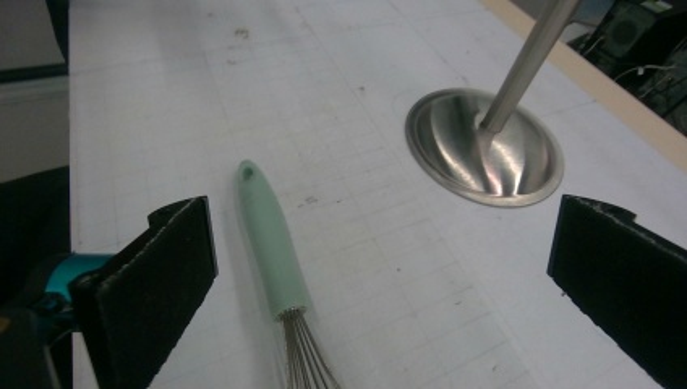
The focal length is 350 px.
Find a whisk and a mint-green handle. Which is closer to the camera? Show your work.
Whisk: at (308, 371), depth ≈ 20.2 cm
Mint-green handle: at (266, 226), depth ≈ 22.9 cm
Comparison: 20.2 < 22.9
Closer: whisk
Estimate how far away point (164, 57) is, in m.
0.356
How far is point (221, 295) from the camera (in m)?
0.223
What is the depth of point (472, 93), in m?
0.363
